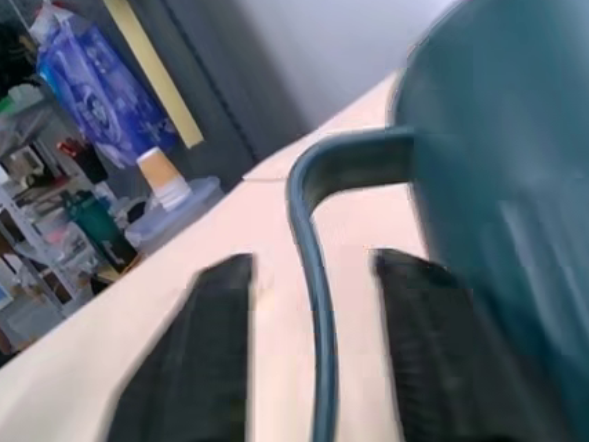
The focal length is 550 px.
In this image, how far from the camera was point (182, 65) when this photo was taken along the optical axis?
3.363ft

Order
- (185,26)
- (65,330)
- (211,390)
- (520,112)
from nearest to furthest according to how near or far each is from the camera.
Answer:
(211,390) < (520,112) < (65,330) < (185,26)

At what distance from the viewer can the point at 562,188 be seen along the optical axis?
0.252 ft

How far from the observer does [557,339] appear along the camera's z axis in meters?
0.073

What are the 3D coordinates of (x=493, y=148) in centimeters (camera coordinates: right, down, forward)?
(3.1, -1.1, 8.5)

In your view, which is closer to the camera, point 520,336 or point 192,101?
point 520,336

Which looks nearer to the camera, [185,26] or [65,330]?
[65,330]

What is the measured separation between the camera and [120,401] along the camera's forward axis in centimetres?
6.6

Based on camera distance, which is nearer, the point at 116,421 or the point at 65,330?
the point at 116,421

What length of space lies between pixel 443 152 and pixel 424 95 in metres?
0.013

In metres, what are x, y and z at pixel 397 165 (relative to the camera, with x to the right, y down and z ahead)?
(0.020, -0.011, 0.104)

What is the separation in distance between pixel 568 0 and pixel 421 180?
0.036 metres

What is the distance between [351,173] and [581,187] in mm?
41

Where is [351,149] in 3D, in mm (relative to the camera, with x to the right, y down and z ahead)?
(10, -13, 102)

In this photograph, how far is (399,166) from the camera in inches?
4.11

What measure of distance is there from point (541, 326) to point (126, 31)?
106.0 centimetres

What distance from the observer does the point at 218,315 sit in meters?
0.073

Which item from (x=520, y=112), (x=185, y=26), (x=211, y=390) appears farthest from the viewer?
(x=185, y=26)

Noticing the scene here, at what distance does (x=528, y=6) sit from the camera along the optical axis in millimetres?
88

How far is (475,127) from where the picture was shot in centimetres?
8.9

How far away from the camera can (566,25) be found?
84 mm
